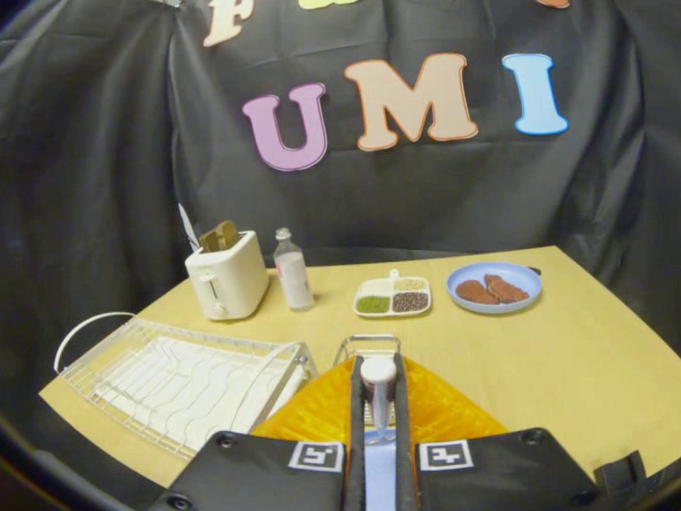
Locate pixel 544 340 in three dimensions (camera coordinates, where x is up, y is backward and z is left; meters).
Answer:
(-0.165, -0.401, -0.322)

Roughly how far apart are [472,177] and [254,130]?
723 mm

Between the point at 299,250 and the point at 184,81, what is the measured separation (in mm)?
994

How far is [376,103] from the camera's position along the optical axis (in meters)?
0.79

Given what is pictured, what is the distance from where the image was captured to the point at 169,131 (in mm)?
1000

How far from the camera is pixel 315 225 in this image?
3.279 feet

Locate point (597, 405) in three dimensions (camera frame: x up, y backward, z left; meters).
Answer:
(-0.237, -0.245, -0.320)

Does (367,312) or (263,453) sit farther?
(367,312)

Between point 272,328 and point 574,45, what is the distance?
1252mm

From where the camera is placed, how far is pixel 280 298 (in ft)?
2.39

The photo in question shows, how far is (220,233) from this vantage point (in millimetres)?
673

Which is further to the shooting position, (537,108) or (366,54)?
(366,54)

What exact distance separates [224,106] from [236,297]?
0.79 meters

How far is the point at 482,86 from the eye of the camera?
2.240ft

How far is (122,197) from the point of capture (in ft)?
2.83

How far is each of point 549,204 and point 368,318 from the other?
0.62 metres

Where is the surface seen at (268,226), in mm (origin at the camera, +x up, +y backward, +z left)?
(111, -1046, 253)

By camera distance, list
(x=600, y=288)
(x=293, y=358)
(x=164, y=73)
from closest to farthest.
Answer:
(x=293, y=358) → (x=600, y=288) → (x=164, y=73)

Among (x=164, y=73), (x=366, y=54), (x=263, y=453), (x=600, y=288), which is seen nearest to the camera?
(x=263, y=453)

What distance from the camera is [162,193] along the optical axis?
1.02m

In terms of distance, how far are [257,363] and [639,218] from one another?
3.652ft

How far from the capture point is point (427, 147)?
2.615 ft

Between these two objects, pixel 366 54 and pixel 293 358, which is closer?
pixel 293 358
